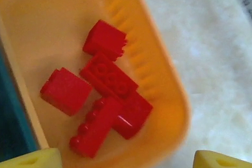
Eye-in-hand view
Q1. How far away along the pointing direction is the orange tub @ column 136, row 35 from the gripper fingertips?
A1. About 236 millimetres

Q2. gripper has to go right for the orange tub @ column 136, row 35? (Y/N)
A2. Y

